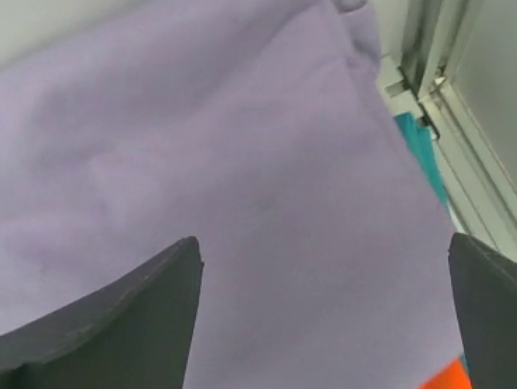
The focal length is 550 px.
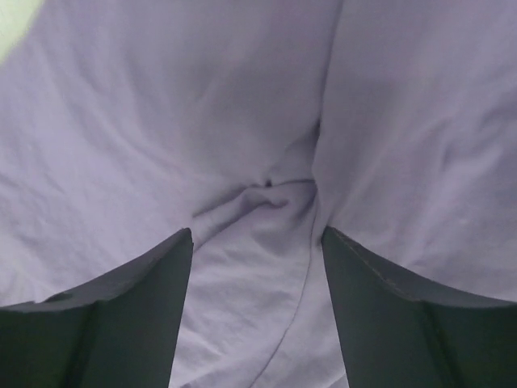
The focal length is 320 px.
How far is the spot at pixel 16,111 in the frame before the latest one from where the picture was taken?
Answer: 25.6 cm
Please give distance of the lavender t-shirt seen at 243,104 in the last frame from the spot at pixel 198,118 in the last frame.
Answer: 2.7 cm
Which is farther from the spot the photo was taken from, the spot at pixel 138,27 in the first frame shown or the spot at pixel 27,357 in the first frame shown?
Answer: the spot at pixel 138,27 in the first frame shown
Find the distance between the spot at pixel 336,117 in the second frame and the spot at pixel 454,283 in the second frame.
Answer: 11.5 cm
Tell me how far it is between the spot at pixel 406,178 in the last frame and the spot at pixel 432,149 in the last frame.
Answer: 1.8 cm
